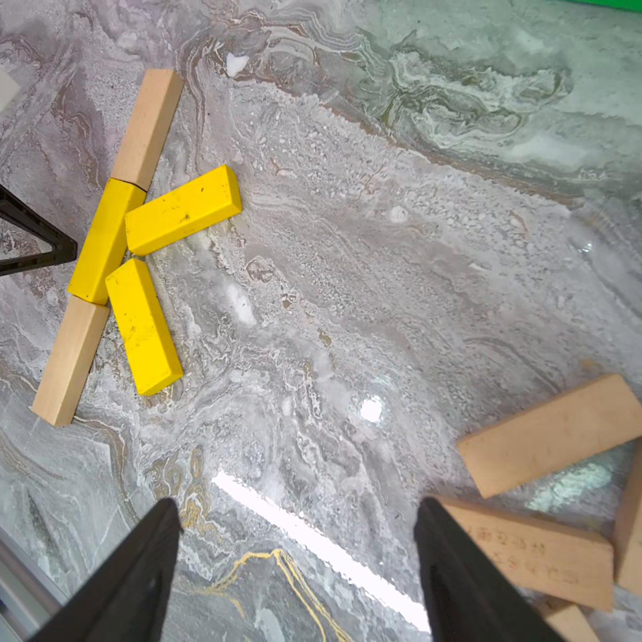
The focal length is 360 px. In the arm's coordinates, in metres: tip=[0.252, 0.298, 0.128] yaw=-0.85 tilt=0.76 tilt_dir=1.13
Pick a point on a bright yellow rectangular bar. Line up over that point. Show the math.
Bright yellow rectangular bar: at (204, 201)
Going straight down, the gripper lands at: (367, 459)
Error right in the image ≈ -0.103 m
Error up in the image ≈ 0.154 m
Image right, in the arm's axes = (cos(yaw), sin(yaw)) = (cos(-0.85), sin(-0.85)) = (0.660, -0.751)
Image up, in the arm's axes = (-sin(yaw), cos(yaw)) = (0.751, 0.660)
Move = error right * image right + error up * image up = -0.103 * (0.660, -0.751) + 0.154 * (0.751, 0.660) = (0.048, 0.179) m
Goal = tip + move = (0.252, 0.298) + (0.048, 0.179) = (0.300, 0.477) m
Length of the move = sqrt(0.048^2 + 0.179^2) = 0.185 m
Already lined up (within 0.02 m)? 0.185 >= 0.02, so no
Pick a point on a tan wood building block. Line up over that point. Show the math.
Tan wood building block: at (593, 418)
Going straight down, the gripper lands at: (367, 459)
Error right in the image ≈ 0.102 m
Error up in the image ≈ 0.024 m
Image right, in the arm's axes = (cos(yaw), sin(yaw)) = (cos(-0.85), sin(-0.85)) = (0.660, -0.751)
Image up, in the arm's axes = (-sin(yaw), cos(yaw)) = (0.751, 0.660)
Move = error right * image right + error up * image up = 0.102 * (0.660, -0.751) + 0.024 * (0.751, 0.660) = (0.085, -0.061) m
Goal = tip + move = (0.252, 0.298) + (0.085, -0.061) = (0.337, 0.237) m
Length of the move = sqrt(0.085^2 + (-0.061)^2) = 0.105 m
Already lined up (within 0.02 m)? 0.105 >= 0.02, so no
